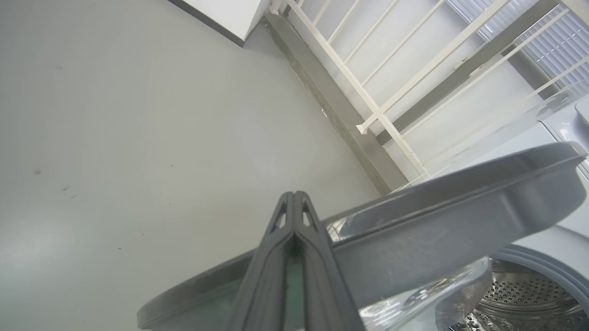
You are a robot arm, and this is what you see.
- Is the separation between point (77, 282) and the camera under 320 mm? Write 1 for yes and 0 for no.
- 0
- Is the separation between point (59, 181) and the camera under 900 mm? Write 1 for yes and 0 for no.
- 1
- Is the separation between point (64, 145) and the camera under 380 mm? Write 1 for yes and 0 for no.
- 0
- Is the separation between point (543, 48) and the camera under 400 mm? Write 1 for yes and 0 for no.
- 0
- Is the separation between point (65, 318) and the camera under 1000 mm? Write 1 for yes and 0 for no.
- 1
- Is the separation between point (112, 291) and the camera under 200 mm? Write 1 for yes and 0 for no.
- 0
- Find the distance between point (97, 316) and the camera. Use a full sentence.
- Point (97, 316) lies at roughly 466 mm from the camera.
